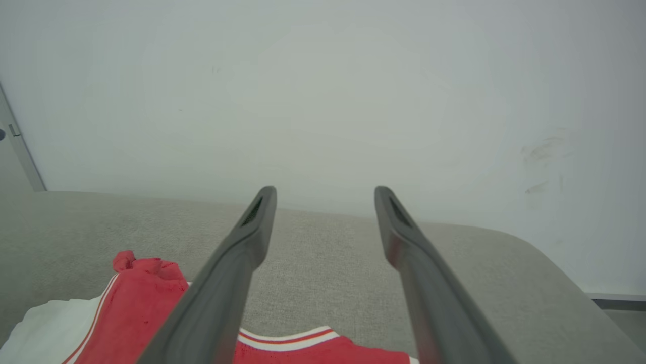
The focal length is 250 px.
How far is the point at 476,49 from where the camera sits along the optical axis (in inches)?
18.66

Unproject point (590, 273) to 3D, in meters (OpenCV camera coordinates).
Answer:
(0.731, 0.256, 0.626)

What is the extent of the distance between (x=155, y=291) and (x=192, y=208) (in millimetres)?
278

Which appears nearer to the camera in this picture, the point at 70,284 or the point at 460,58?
the point at 70,284

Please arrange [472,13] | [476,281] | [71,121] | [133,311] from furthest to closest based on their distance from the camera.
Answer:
[71,121] → [472,13] → [476,281] → [133,311]

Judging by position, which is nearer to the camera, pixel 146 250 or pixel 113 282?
pixel 113 282

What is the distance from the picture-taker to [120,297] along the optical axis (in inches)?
8.09

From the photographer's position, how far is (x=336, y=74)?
20.54 inches

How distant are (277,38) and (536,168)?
25.23 inches

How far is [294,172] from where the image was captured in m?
0.614

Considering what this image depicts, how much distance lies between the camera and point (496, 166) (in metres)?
0.552

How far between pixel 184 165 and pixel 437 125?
63.2 centimetres

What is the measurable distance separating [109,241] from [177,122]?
34.5cm

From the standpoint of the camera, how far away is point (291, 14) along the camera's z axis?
0.490 meters

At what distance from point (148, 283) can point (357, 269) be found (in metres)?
0.232

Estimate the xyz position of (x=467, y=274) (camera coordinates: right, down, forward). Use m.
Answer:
(0.198, 0.128, 0.329)

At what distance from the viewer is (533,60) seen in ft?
1.536

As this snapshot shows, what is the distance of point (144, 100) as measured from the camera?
596 millimetres

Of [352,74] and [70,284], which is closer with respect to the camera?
[70,284]

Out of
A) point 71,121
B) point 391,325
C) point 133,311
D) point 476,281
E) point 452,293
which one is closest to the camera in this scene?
point 452,293

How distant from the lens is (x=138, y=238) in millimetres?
365

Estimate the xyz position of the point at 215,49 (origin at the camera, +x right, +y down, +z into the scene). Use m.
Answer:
(-0.233, -0.285, 0.533)

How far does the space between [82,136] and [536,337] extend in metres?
1.025
